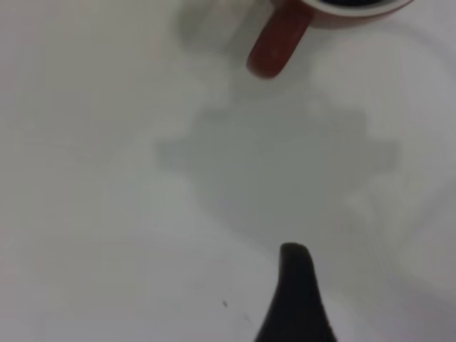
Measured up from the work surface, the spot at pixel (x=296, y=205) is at 0.000m.
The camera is 0.290m above the work surface.
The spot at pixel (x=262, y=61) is 0.071m above the work surface.
